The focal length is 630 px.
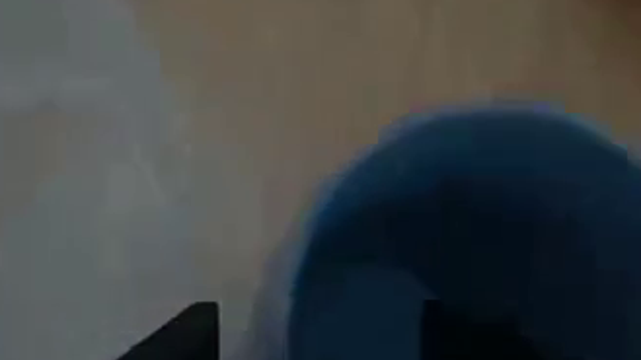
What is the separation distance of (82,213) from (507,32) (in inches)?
6.97

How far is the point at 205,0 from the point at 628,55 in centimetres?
17.3

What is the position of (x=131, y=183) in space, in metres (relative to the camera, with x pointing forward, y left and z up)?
(0.202, 0.062, -0.001)

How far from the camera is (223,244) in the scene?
0.667 ft

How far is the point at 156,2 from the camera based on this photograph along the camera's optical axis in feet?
0.741

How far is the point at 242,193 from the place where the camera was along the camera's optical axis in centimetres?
21.1

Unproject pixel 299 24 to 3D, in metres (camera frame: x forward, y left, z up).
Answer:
(0.239, 0.009, 0.057)

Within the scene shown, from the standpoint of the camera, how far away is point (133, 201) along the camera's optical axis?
7.87 inches

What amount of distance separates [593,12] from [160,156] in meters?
0.189

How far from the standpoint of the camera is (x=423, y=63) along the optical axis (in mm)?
247

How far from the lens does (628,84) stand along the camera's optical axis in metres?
0.269

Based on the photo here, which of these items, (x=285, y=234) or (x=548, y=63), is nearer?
(x=285, y=234)

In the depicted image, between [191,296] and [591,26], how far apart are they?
0.646ft

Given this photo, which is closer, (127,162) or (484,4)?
(127,162)

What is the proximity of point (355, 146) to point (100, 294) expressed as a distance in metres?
0.101

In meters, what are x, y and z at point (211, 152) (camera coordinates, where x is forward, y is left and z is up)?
(0.213, 0.037, 0.009)

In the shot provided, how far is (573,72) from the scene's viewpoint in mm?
264

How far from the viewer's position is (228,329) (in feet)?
0.639

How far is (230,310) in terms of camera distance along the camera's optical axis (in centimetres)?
19.7

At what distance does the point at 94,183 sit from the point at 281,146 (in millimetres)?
64
